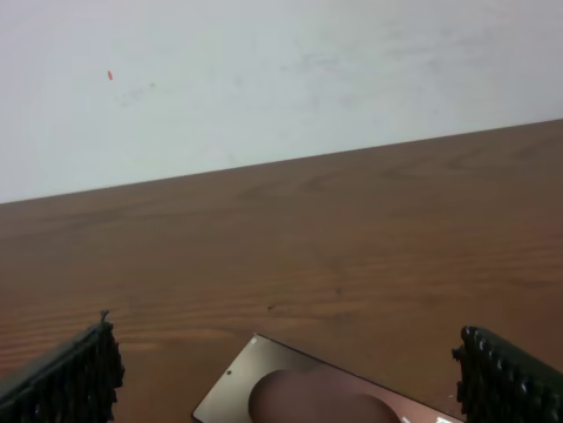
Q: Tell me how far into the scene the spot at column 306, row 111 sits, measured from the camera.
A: Approx. 58.7 cm.
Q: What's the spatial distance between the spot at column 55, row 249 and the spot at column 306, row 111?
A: Approx. 39.1 cm.
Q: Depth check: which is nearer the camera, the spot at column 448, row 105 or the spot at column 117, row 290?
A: The spot at column 117, row 290.
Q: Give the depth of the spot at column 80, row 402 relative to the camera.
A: Approx. 7.9 cm.
